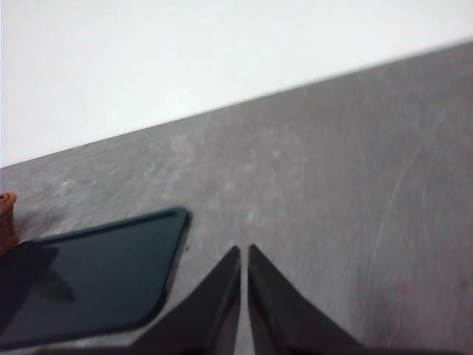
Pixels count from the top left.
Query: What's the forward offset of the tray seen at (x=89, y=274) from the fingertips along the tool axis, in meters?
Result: 0.193m along the approach axis.
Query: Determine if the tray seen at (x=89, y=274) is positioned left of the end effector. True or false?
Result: true
